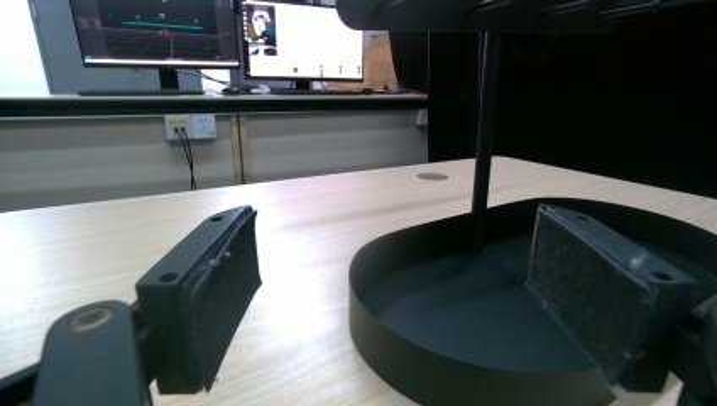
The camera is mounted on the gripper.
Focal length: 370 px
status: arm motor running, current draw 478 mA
Q: How far does the camera sit from the thin black post @ (484, 127)?
A: 28.1 cm
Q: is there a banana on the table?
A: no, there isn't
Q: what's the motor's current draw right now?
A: the motor is drawing 478 mA.
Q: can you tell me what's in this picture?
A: a robot gripper's two dark jaws are over a light wooden table with a black tray and an upright post, and there are two monitors on a desk behind.
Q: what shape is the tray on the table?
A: oval with rounded ends
